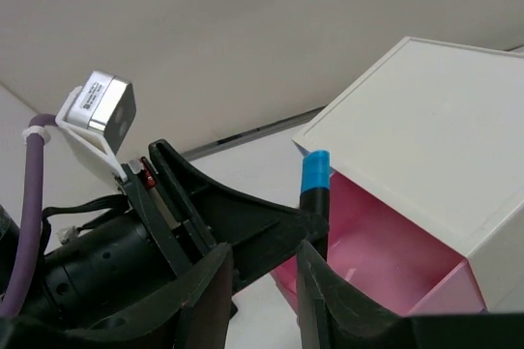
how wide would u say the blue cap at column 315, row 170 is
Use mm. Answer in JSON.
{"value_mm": 18}

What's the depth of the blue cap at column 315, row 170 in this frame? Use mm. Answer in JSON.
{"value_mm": 269}

